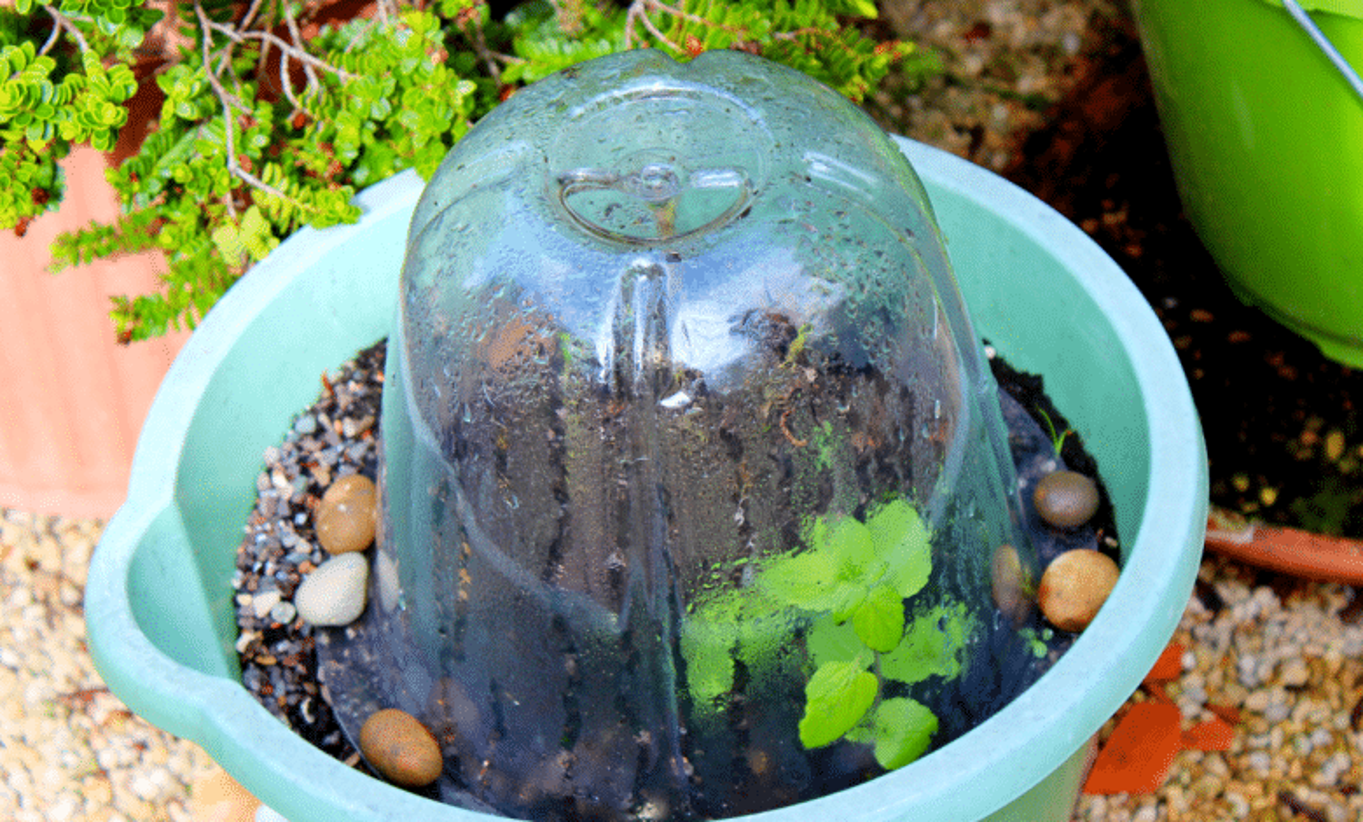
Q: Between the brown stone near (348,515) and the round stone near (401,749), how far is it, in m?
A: 0.106
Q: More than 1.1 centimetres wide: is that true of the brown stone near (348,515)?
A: yes
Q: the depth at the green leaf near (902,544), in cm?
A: 61.9
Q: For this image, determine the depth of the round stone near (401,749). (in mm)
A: 652
